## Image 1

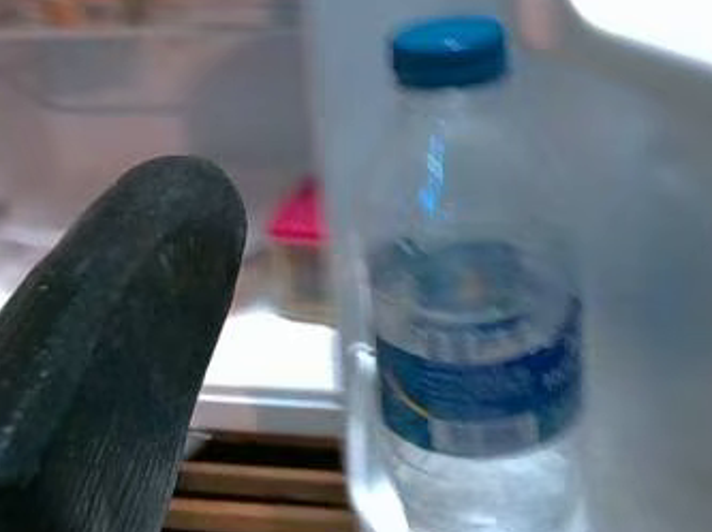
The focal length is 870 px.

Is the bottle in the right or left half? right
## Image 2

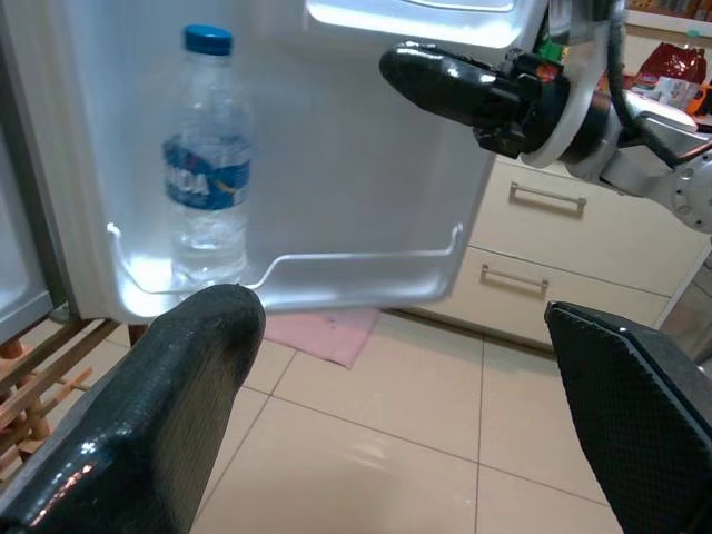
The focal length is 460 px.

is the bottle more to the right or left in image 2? left
